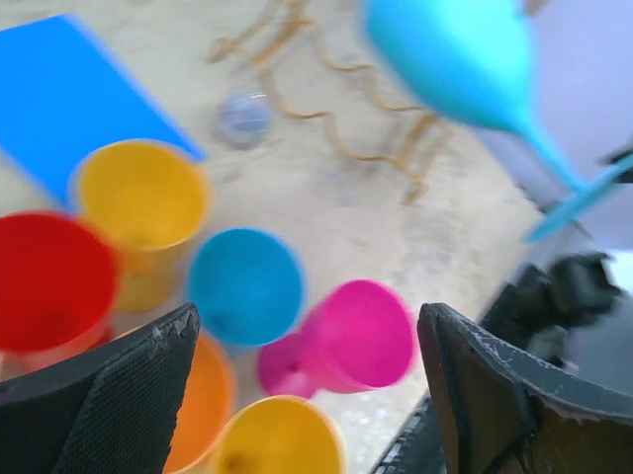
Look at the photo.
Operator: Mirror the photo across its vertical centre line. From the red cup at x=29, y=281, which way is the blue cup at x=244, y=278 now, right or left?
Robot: Left
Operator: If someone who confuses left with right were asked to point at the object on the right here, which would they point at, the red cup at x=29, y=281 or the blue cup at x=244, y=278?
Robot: The red cup
